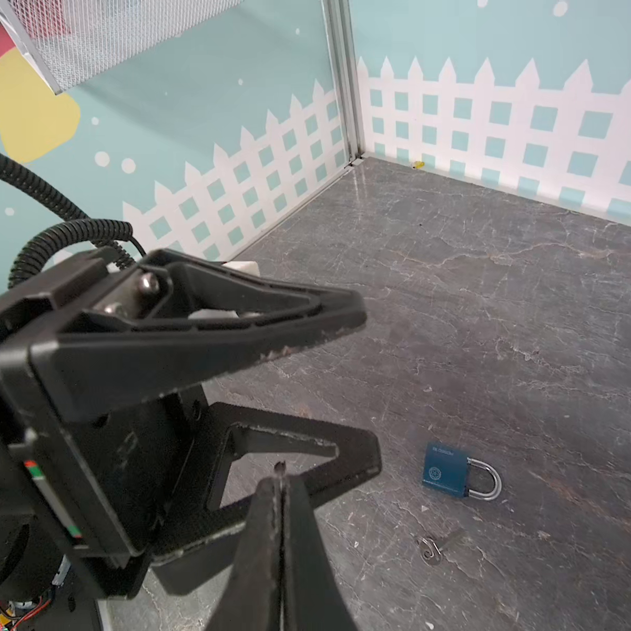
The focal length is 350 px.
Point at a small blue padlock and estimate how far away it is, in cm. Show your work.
Pixel: (446, 463)
Edges: (453, 495), (468, 456)
Size in the image = √((468 − 453)² + (495 − 456)²) = 42 px
Physical size ≈ 3.5 cm
Depth = focal length × physical size ÷ size in the image = 350 × 3.5 ÷ 42 = 29.2 cm
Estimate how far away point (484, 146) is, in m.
0.58
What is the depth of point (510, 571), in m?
0.28
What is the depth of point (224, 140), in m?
0.62
